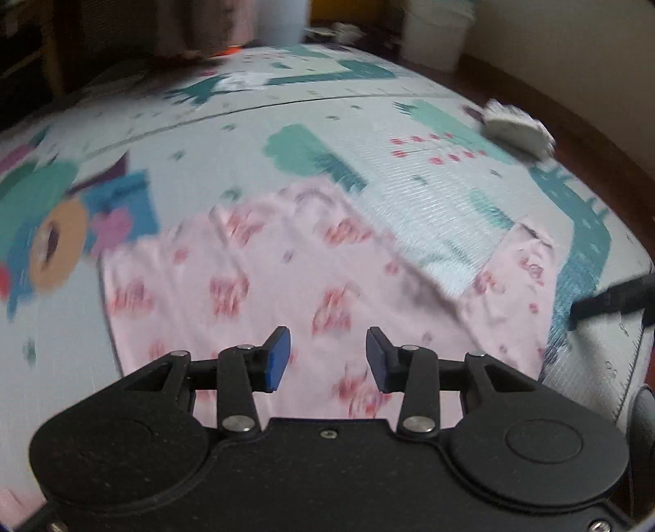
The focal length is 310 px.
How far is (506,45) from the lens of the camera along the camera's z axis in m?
1.030

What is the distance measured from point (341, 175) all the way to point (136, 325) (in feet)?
0.977

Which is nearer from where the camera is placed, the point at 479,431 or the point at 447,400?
the point at 479,431

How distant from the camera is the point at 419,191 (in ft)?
1.270

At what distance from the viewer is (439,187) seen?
401 millimetres

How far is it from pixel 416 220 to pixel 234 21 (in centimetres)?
58.5

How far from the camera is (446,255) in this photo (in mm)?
312

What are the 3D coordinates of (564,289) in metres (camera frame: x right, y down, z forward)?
(0.302, 0.034, 0.304)

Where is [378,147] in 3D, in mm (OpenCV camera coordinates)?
(77, -185, 456)

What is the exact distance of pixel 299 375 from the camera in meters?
0.211

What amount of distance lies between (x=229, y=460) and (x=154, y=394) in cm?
2.9

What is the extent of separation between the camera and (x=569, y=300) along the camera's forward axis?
0.963 ft

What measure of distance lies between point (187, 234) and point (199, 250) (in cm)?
2.8

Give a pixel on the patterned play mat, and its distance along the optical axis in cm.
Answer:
(368,131), 49.1 cm

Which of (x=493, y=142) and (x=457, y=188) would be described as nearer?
(x=457, y=188)

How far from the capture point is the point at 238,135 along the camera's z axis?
43.7cm

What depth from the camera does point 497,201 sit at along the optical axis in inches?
16.00

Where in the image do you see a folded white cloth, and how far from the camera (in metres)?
(516,127), 0.541 metres

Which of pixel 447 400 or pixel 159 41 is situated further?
pixel 159 41
